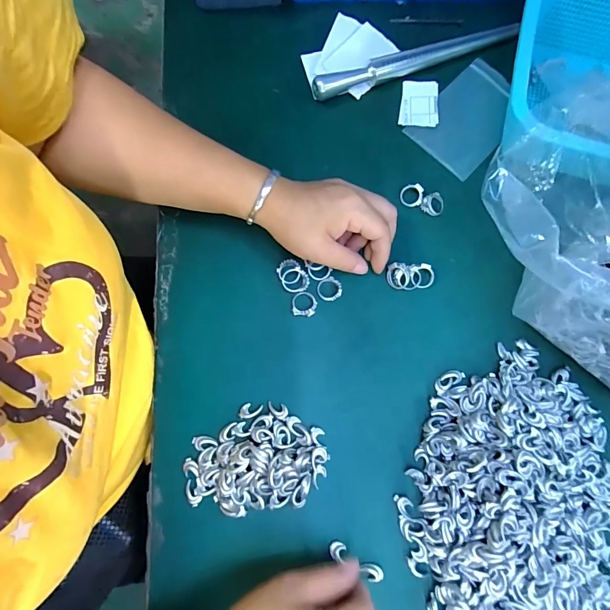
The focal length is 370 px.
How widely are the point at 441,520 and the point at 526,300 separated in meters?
0.19

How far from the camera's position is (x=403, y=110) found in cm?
37.4

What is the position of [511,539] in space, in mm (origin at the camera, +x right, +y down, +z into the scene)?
(153, 174, 274)

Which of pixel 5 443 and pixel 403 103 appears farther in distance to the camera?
pixel 403 103

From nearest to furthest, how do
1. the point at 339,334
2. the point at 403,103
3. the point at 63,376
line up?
1. the point at 63,376
2. the point at 339,334
3. the point at 403,103

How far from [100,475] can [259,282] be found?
0.19 metres

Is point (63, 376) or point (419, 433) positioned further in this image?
point (419, 433)

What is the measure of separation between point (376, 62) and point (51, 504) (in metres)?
0.44

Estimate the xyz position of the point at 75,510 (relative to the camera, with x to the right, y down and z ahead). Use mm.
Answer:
(-130, 116, 208)

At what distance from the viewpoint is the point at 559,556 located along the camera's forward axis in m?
0.28

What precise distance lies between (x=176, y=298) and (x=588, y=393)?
37.8cm

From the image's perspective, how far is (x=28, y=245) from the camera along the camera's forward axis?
0.18 meters

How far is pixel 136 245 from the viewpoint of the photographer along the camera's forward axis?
499mm

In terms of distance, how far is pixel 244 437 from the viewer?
1.011 ft

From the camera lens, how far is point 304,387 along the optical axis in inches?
12.69

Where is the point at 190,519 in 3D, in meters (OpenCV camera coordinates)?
(-0.091, 0.171, 0.294)

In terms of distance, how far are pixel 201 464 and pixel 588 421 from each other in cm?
33.2

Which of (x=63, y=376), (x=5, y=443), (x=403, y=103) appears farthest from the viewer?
(x=403, y=103)

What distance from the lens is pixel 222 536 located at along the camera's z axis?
0.29 m

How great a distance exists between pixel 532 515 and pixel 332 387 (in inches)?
6.96

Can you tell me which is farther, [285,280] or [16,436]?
[285,280]

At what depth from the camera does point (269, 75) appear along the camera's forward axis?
0.40 metres

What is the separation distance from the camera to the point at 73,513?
0.21m
